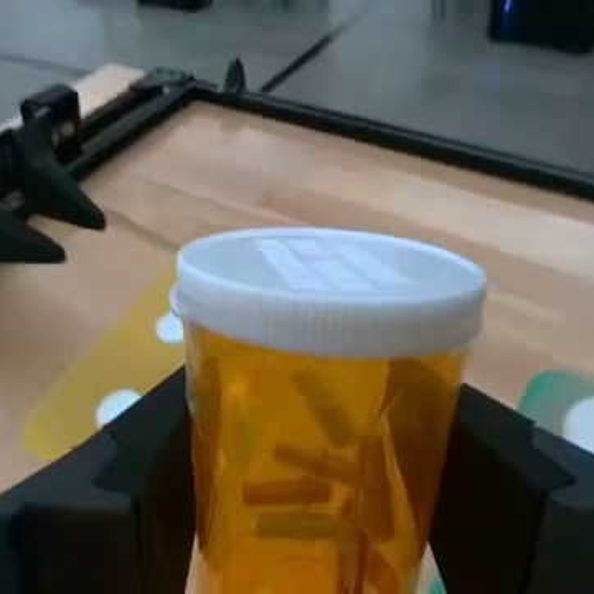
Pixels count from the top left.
1. State the distance between the gripper fingertips and the orange medicine bottle at 320,413. In cm, please.
Roughly 3.2cm.
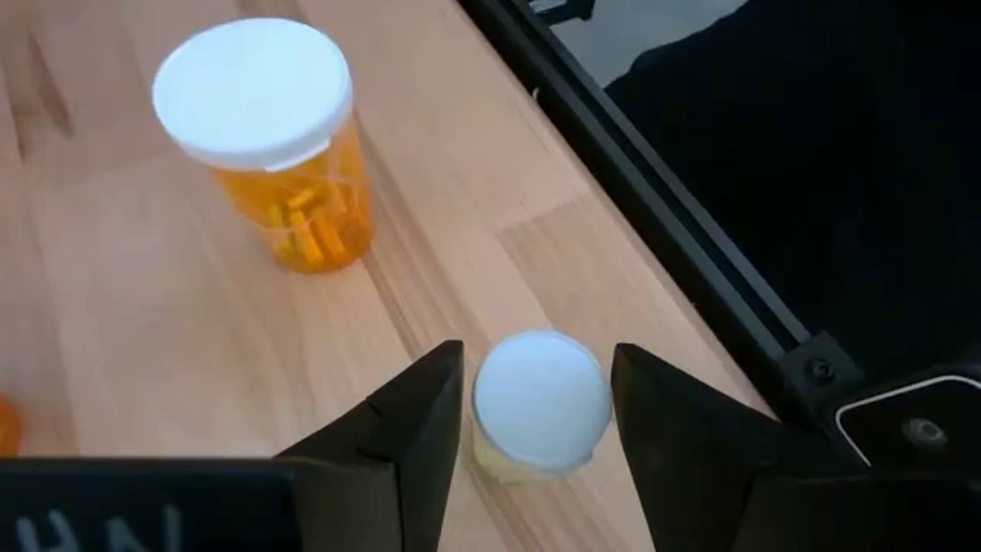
2. State the distance between the gripper fingertips and the small pale bottle at 535,402. In cm, please.
Roughly 1.6cm.
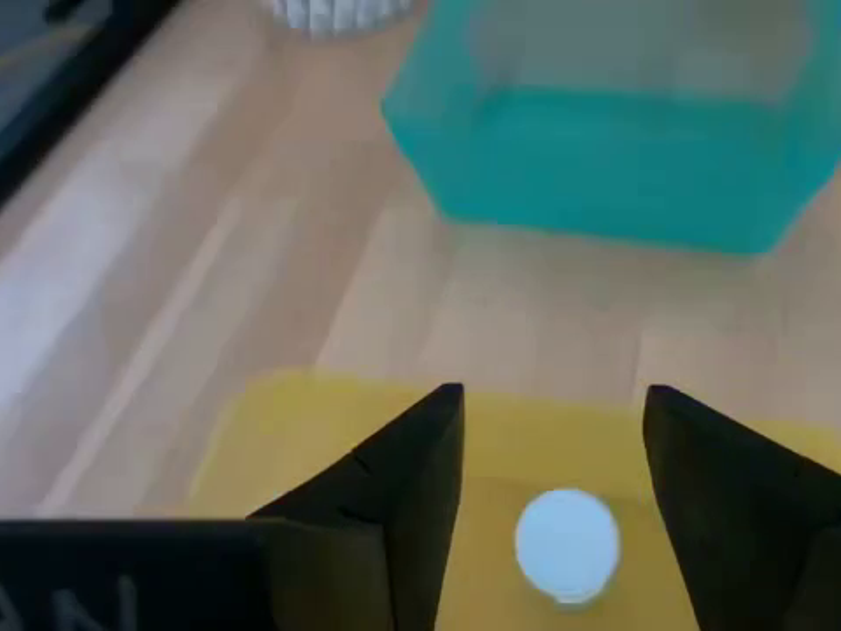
3. State the distance between the gripper fingertips and the round white-capped bottle at 566,542. In cm, please.
Roughly 5.1cm.
